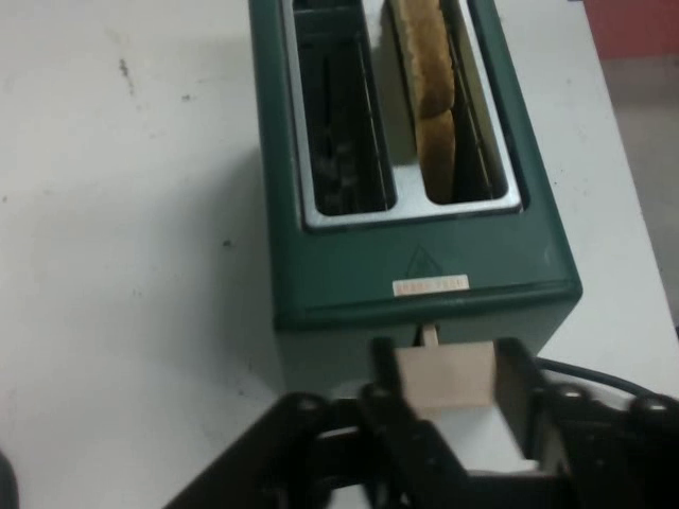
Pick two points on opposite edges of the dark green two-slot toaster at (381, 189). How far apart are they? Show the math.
Real size ≈ 12.1 cm
Opposite edges: (267, 199), (546, 177)
Apparent size = √((546 - 267)² + (199 - 177)²) = 280 px
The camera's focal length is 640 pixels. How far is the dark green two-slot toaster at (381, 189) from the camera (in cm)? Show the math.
Depth = focal length · real size / apparent size = 640 · 12.1 / 280 = 27.7 cm
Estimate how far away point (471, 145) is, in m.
0.311
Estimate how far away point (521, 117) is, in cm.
29.4
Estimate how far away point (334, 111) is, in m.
0.388
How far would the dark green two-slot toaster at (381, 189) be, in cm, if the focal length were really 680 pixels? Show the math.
Depth = focal length · real size / apparent size = 680 · 12.1 / 280 = 29.4 cm
